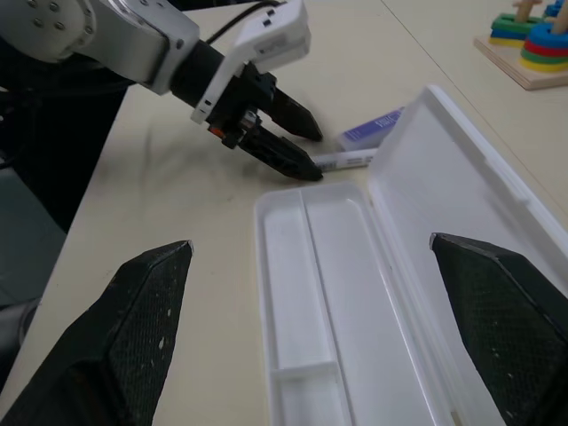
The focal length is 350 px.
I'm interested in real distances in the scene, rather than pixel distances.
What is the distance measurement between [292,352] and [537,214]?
0.144 metres

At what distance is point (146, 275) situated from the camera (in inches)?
2.89

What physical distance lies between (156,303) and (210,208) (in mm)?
224

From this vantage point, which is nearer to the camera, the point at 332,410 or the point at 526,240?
the point at 526,240

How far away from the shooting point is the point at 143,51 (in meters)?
0.242

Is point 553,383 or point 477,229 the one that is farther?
point 477,229

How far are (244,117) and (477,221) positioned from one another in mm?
174

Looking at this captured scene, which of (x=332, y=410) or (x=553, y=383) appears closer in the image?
(x=553, y=383)

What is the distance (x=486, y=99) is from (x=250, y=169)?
26.6cm

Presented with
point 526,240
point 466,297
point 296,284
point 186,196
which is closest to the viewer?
point 466,297

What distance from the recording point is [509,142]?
32.2 cm

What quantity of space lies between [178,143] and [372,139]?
194 mm

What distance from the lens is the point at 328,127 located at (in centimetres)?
35.7

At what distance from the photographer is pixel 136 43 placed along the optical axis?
0.237 metres

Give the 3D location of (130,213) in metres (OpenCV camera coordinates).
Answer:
(-0.128, 0.000, 0.302)

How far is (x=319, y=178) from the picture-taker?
0.997 feet

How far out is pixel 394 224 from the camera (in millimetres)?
246

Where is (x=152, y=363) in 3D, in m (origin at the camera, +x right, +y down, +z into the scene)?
(-0.026, 0.031, 0.072)

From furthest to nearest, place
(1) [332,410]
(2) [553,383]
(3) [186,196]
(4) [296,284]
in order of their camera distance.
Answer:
(3) [186,196]
(4) [296,284]
(1) [332,410]
(2) [553,383]

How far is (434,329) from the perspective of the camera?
0.662 ft

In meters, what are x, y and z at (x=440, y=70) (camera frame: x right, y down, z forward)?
(0.195, -0.173, 0.420)

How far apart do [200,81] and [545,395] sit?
261 mm

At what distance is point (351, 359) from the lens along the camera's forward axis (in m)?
0.203
